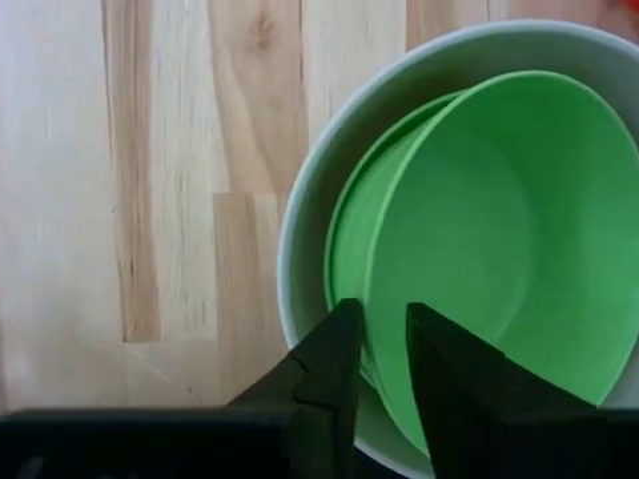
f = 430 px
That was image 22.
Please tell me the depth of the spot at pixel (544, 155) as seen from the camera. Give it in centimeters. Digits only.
14.2
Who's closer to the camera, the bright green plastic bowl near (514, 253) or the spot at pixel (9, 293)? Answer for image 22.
bright green plastic bowl near (514, 253)
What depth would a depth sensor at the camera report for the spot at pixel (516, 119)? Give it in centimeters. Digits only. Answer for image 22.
13.5
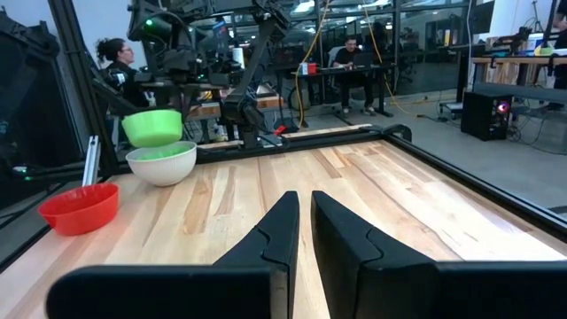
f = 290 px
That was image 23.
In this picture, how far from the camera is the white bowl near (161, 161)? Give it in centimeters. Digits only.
58.5
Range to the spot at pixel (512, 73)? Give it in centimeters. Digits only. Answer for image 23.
285.5
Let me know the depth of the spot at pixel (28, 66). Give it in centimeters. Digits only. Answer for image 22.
18.8
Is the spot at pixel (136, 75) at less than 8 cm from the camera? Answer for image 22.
no
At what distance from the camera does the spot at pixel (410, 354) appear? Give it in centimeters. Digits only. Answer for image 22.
9.7
